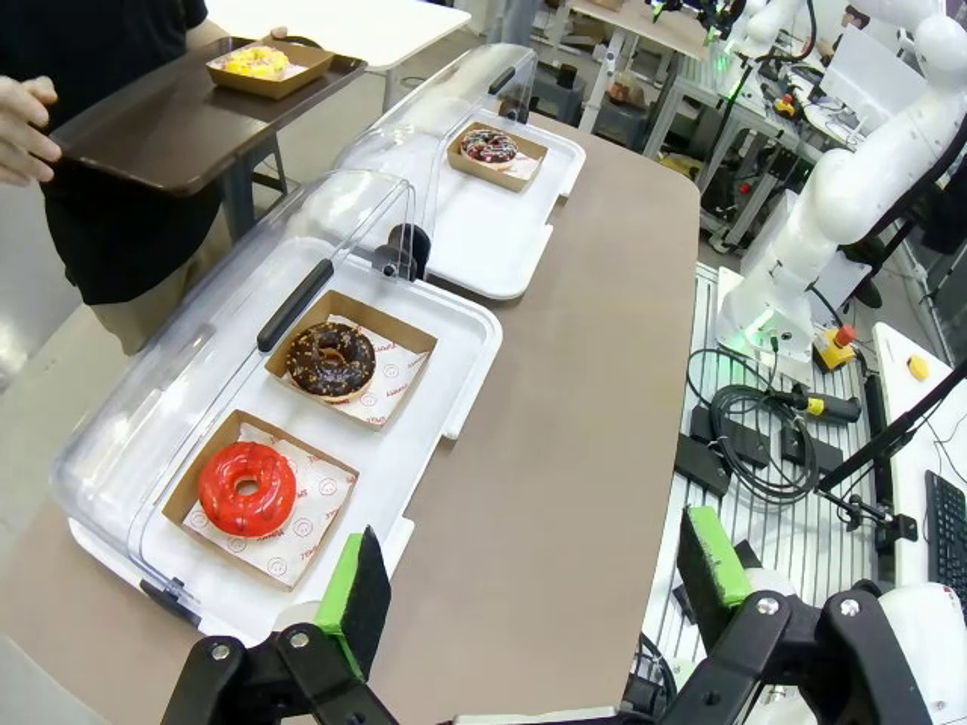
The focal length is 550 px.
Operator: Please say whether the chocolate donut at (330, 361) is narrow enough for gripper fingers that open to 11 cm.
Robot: Yes
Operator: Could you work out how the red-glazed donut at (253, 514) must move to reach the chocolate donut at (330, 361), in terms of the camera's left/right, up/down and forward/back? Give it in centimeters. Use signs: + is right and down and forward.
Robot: [+4.2, -13.4, +11.7]
